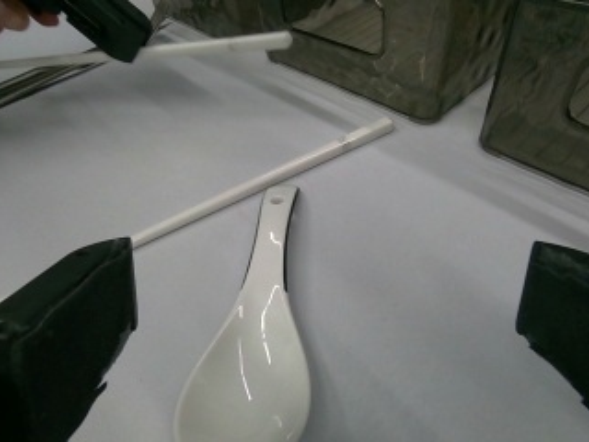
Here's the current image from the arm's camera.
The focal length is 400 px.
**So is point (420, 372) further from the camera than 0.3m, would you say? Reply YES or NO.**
NO

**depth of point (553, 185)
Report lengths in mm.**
187

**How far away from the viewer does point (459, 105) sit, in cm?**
23.6

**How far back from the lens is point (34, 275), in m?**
0.194

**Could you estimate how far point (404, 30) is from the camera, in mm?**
202

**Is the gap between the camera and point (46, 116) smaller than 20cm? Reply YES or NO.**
NO

